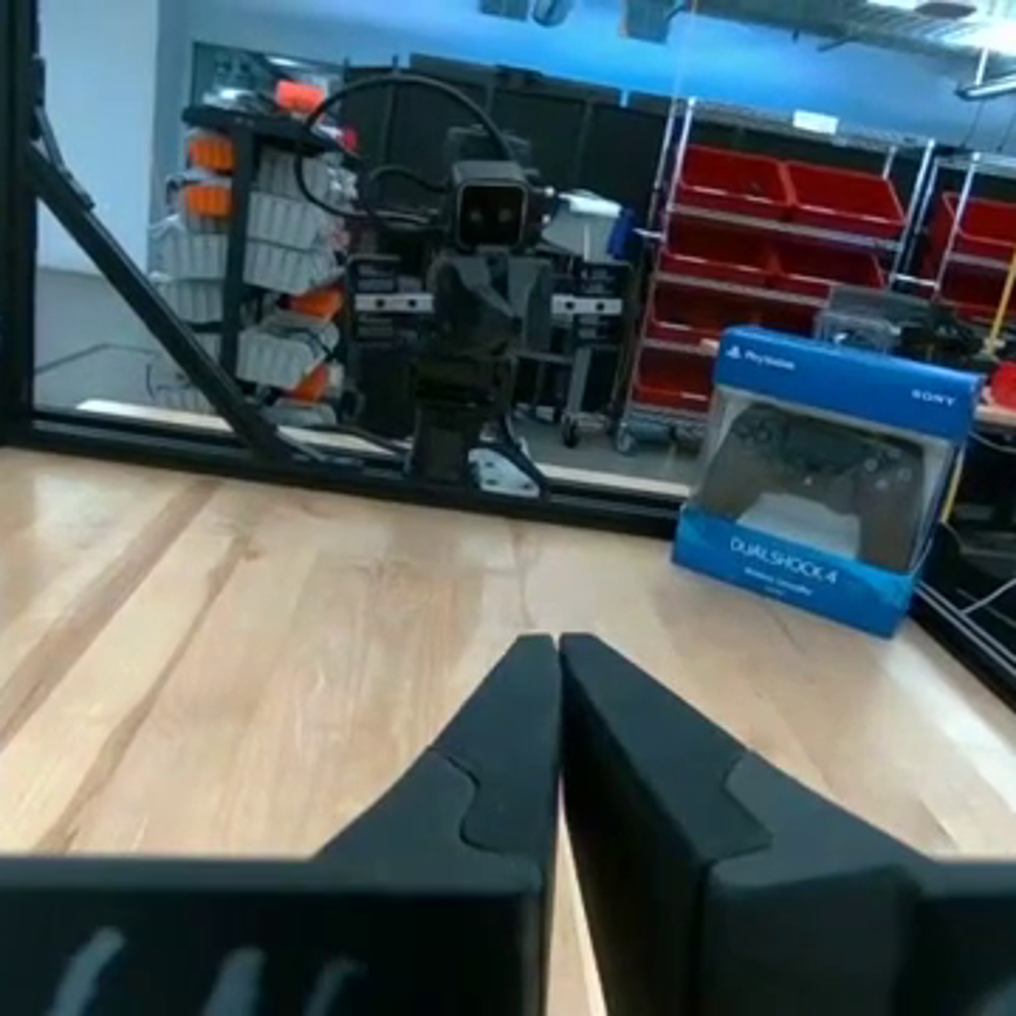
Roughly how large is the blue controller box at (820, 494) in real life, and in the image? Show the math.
Actual size ≈ 17.9 cm
Endpoints: (795, 603), (854, 351)
Size in the image = √((854 − 795)² + (603 − 351)²) = 259 px
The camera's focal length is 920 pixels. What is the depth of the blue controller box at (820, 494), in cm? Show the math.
Depth = focal length × actual size / size in the image = 920 × 17.9 / 259 = 63.6 cm
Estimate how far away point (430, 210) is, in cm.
60.9
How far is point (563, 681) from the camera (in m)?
0.091
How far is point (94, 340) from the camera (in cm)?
442.3
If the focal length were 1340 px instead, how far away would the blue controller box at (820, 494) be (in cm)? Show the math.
Depth = focal length × actual size / size in the image = 1340 × 17.9 / 259 = 92.6 cm
